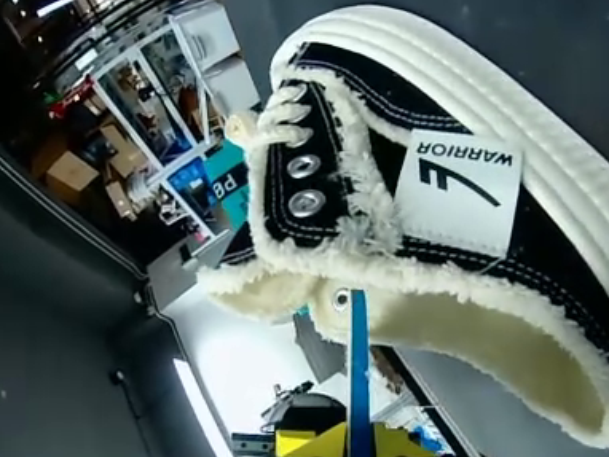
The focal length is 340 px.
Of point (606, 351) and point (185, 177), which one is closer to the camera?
point (606, 351)

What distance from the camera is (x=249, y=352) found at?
3390 mm

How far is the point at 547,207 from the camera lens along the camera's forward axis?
0.076 m

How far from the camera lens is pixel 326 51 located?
0.146 m

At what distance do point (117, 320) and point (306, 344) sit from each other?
2.395m

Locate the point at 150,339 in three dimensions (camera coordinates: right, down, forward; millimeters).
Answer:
(-1879, 1222, 3545)

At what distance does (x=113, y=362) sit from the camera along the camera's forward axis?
124.34 inches

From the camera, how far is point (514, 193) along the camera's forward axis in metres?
0.079

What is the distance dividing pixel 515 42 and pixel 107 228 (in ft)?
13.166

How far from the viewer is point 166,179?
2.871m

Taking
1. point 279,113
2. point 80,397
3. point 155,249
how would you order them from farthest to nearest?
point 155,249 → point 80,397 → point 279,113

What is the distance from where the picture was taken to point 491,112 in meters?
0.090

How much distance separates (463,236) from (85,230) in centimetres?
375.0

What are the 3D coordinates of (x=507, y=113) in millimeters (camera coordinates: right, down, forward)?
(62, -40, 88)

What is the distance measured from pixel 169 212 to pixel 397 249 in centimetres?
353.6

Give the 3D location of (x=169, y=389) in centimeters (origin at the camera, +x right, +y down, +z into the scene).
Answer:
(-156.3, 168.3, 319.9)

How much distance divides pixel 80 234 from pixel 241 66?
106.30 inches

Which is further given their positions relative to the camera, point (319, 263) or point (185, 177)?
point (185, 177)

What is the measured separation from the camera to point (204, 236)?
3.881 metres

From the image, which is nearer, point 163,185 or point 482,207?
point 482,207

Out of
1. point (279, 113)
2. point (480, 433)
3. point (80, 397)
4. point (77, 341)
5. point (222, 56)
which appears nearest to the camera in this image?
point (279, 113)

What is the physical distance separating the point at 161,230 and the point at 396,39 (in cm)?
408.5

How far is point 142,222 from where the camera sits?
11.826 feet
